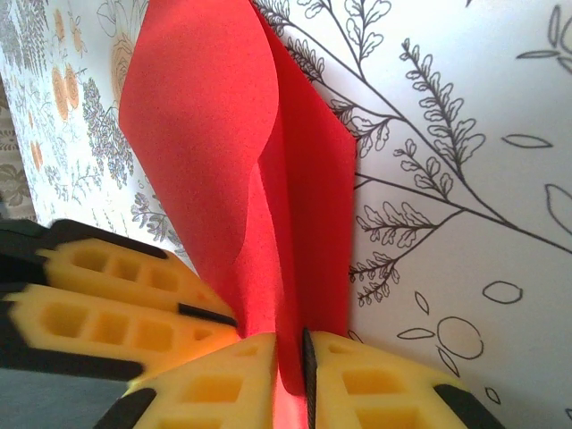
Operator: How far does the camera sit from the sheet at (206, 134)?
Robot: Looks like 11.9 cm.
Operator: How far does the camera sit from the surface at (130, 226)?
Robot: Looks like 20.7 cm.
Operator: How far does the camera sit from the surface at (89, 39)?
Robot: Looks like 19.4 cm.
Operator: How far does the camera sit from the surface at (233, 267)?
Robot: Looks like 12.4 cm.
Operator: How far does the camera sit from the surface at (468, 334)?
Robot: Looks like 6.8 cm.
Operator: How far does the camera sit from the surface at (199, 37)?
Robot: Looks like 10.9 cm.
